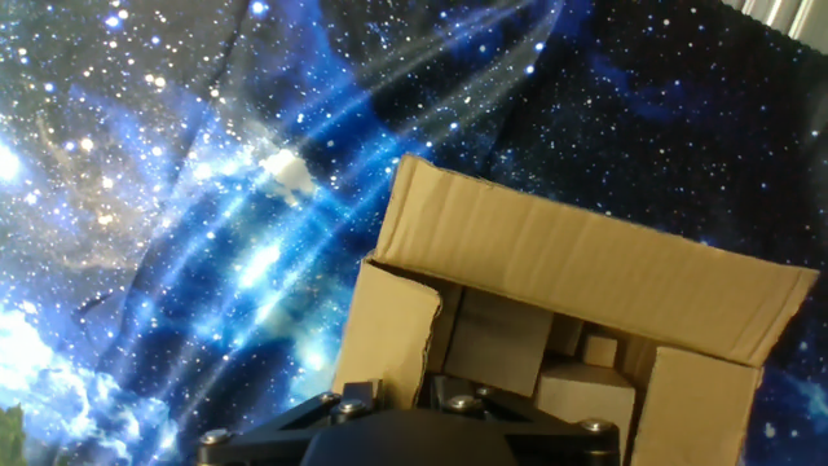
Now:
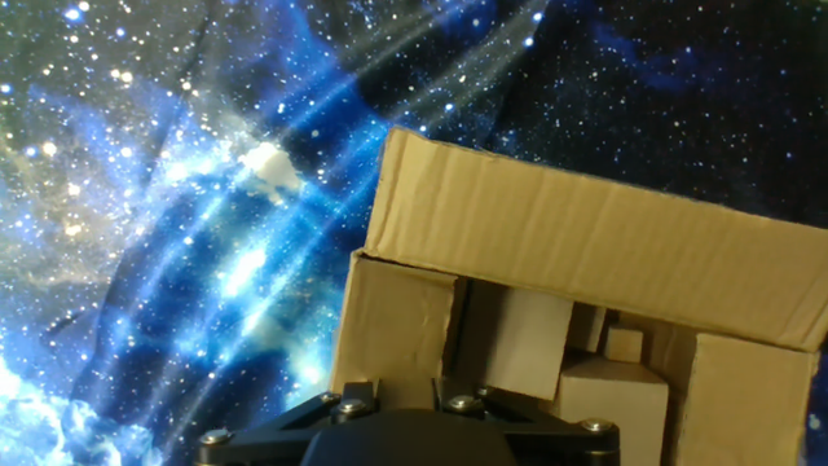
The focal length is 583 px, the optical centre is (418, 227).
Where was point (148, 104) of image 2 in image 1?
[178, 108]
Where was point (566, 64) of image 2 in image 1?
[563, 90]
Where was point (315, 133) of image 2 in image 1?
[330, 143]
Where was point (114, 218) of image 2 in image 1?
[143, 210]
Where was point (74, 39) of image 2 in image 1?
[113, 44]
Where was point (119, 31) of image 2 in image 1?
[154, 39]
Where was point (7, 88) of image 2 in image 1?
[50, 87]
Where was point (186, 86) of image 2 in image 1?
[215, 93]
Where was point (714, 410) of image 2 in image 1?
[669, 413]
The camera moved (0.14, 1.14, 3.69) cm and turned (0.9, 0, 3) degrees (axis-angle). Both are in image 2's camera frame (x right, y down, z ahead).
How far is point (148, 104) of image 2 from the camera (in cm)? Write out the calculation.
In image 1: (178, 108)
Lens distortion: small
Corrected for the turn = (178, 108) rotated by (-0.9, 0, -3) degrees = (173, 130)
Shift in y = 130 - 104 = 26 px
Pixels from centre = 130 - 227 = -97 px
Depth = (focal length * move down - pixels from centre * move ahead) / shift = (583 * 1.14 - (-97) * 3.69) / 26 = (664.62 - (-357.93)) / 26 = 1022.55 / 26 = 39.3 cm
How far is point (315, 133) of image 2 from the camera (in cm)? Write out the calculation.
In image 1: (330, 143)
Lens distortion: small
Corrected for the turn = (330, 143) rotated by (-0.9, 0, -3) degrees = (326, 157)
Shift in y = 157 - 133 = 24 px
Pixels from centre = 157 - 227 = -70 px
Depth = (focal length * move down - pixels from centre * move ahead) / shift = (583 * 1.14 - (-70) * 3.69) / 24 = (664.62 - (-258.3)) / 24 = 922.92 / 24 = 38.5 cm
